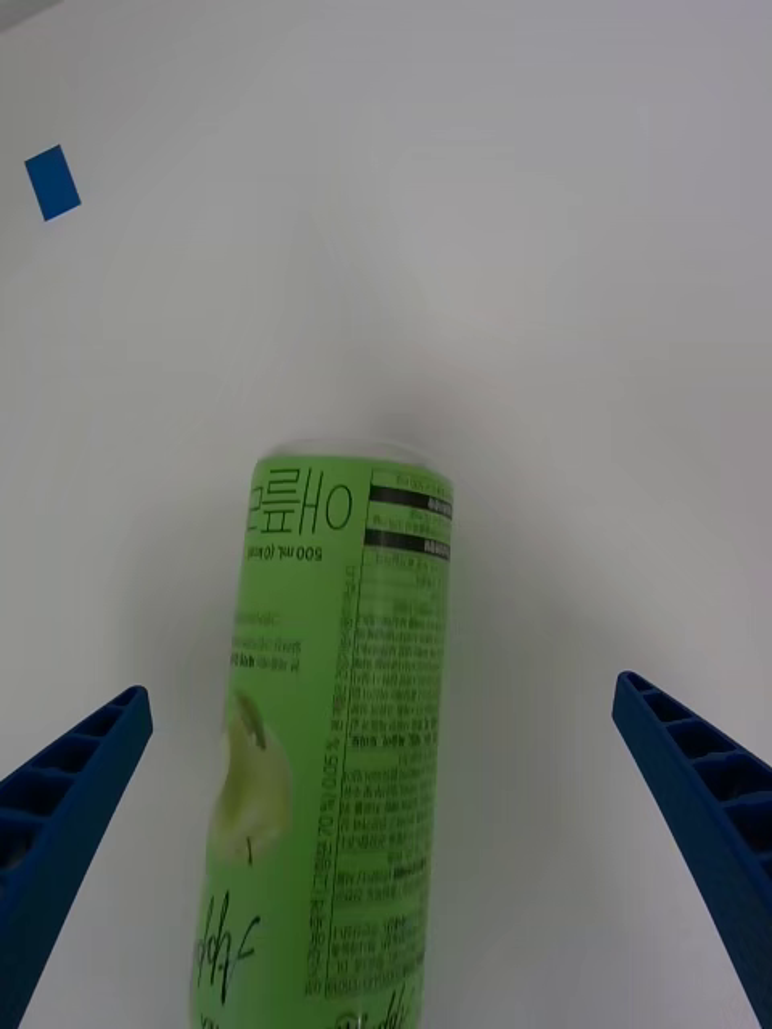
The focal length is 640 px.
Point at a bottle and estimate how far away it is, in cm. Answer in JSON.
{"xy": [332, 724], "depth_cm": 15.9}
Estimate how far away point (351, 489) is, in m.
0.171
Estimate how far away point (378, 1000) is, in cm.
15.0
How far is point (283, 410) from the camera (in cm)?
25.0
